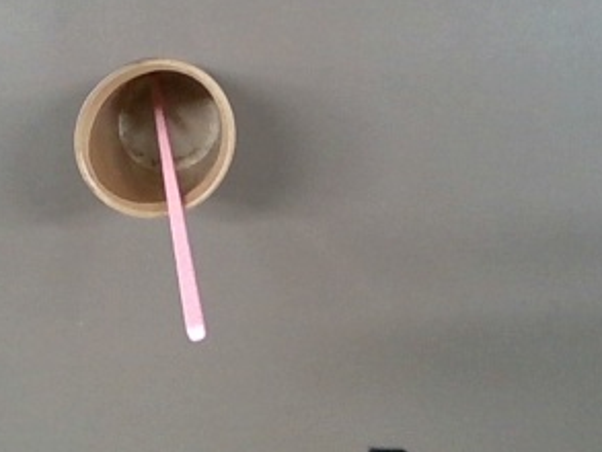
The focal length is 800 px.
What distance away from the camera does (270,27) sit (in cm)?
51.1

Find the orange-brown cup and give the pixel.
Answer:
[157,138]

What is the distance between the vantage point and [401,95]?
529 millimetres

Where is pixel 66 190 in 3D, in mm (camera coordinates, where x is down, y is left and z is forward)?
(-24, 157, 518)

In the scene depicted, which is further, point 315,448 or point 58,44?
point 315,448

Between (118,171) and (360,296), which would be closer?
(118,171)

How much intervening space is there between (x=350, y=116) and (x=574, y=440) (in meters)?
0.278

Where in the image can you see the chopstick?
(181, 245)

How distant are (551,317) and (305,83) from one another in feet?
0.762

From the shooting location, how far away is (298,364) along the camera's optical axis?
56.0 cm

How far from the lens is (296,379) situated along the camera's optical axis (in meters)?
0.563

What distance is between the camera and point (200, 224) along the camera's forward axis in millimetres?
533

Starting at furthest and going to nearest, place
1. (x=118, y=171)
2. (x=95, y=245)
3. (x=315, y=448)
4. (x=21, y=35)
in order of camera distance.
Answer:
(x=315, y=448)
(x=95, y=245)
(x=21, y=35)
(x=118, y=171)

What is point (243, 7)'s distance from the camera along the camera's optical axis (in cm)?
50.6

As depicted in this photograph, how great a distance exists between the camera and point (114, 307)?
53.8cm

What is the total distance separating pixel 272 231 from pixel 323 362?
9.9 centimetres

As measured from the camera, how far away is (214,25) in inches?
19.94

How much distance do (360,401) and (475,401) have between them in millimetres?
80

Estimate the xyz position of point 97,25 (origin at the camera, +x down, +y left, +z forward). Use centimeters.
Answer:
(-13.0, 13.2, 49.8)
